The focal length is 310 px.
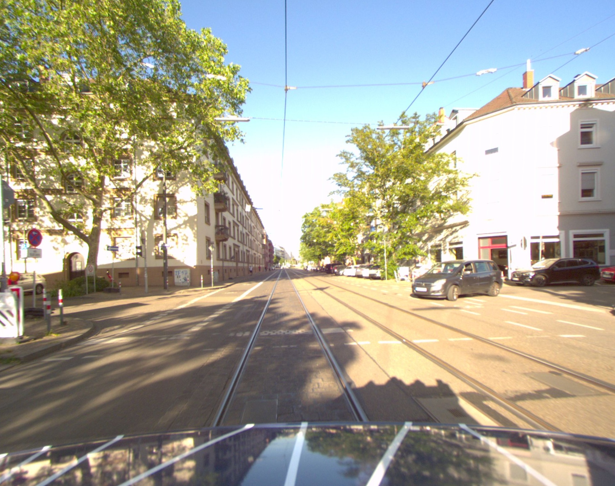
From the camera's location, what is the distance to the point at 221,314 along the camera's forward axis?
1067 centimetres

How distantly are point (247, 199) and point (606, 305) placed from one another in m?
55.5

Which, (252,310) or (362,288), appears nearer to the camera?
(252,310)

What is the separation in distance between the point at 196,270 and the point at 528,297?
853 inches

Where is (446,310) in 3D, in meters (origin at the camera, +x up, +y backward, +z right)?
(-2.30, -10.34, 4.71)

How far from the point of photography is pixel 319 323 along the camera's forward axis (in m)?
8.73

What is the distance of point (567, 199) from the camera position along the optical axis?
2165 centimetres

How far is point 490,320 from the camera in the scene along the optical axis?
334 inches

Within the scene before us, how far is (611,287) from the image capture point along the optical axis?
17.1 metres

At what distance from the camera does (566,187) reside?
71.1ft

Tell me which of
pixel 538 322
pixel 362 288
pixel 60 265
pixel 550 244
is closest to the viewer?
pixel 538 322

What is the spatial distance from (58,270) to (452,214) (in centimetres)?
3216

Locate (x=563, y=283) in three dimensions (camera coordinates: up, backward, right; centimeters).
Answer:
(-233, -1737, 1442)

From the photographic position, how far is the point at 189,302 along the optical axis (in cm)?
1436

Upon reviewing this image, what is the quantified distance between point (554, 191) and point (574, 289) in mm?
9288

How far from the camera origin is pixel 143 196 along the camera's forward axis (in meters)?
24.6

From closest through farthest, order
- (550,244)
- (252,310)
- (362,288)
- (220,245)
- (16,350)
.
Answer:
1. (16,350)
2. (252,310)
3. (362,288)
4. (550,244)
5. (220,245)

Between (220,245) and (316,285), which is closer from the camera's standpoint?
(316,285)

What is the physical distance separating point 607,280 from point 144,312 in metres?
25.3

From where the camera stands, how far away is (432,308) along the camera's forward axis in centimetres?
1071

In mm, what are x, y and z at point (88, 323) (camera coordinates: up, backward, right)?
(-2611, -9733, -7145)

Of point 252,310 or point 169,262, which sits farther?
point 169,262

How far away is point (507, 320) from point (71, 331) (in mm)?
11923
